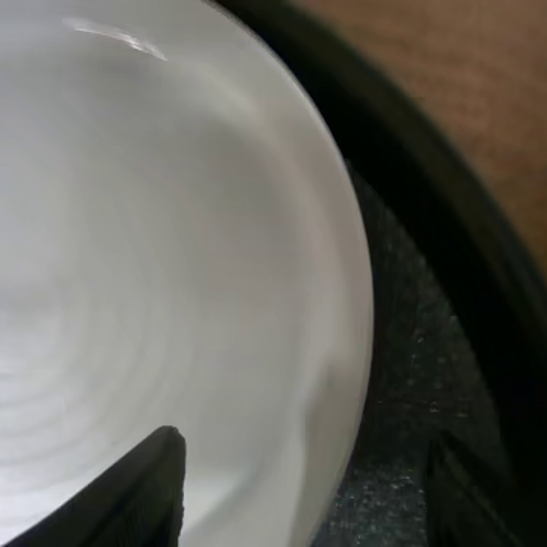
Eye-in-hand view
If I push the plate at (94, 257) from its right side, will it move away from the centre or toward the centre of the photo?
away from the centre
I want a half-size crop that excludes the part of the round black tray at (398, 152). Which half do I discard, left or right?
right
